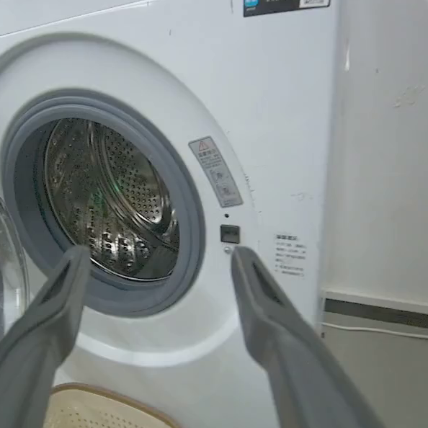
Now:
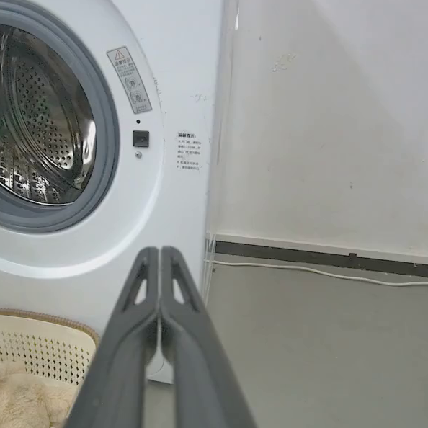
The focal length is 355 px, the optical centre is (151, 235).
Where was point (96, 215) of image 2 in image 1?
[182, 305]
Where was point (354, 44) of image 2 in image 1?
out of view
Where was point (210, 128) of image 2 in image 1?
[317, 231]
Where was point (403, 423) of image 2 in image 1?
out of view
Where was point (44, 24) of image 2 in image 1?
[122, 117]
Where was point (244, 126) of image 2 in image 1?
[359, 171]
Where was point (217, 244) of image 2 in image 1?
[327, 307]
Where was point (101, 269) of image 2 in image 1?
[188, 365]
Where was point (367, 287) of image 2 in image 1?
out of view
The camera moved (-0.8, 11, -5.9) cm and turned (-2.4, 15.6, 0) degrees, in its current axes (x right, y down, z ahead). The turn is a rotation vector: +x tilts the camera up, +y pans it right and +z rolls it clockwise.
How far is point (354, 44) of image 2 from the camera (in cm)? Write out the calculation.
Match in image 1: out of view, so can't triangulate
Depth ≈ 78.9 cm
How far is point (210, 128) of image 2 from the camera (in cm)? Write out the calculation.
Match in image 1: (317, 231)
Lens distortion: small
With the camera's turn undone = (317, 231) rotated by (2.4, -15.6, 0) degrees = (210, 217)
Parallax in y = 217 - 128 = 89 px
Pixels from centre = 217 - 235 = -18 px
Depth = (focal length × move down - pixels from centre × move ahead) / parallax = (355 × 11 - (-18) × (-5.9)) / 89 = (3905 - 106.2) / 89 = 3798.8 / 89 = 42.7 cm
